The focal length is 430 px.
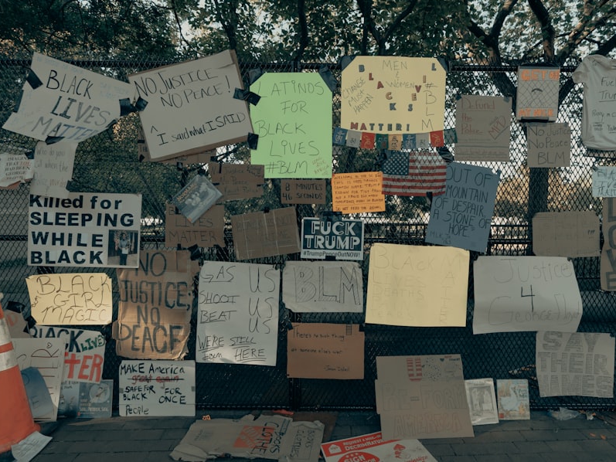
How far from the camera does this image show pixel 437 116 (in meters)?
3.61

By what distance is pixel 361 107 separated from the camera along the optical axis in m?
3.63

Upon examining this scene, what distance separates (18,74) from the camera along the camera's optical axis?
380 cm

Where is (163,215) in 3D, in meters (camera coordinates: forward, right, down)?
(3.96, -1.28, -0.14)

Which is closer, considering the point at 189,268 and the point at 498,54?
the point at 189,268

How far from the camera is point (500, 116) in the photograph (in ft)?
11.9

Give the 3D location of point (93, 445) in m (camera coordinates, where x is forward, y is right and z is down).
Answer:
(3.60, -1.71, 1.72)

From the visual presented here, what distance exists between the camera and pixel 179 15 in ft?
38.9

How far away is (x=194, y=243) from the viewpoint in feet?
12.6

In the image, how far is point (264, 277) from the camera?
12.7 feet

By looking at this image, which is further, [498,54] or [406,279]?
[498,54]

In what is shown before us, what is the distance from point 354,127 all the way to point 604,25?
1141 cm

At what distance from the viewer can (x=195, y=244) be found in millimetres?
3839

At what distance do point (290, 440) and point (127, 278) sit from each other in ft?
6.46

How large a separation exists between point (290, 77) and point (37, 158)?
2209mm

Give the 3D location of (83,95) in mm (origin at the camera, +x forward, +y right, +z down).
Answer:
(3737, -1857, -1126)

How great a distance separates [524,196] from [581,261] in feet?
2.82

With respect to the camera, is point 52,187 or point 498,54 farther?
point 498,54

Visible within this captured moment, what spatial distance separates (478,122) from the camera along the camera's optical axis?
11.9 feet

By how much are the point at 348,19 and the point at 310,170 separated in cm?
856

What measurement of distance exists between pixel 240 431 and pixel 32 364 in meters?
1.92
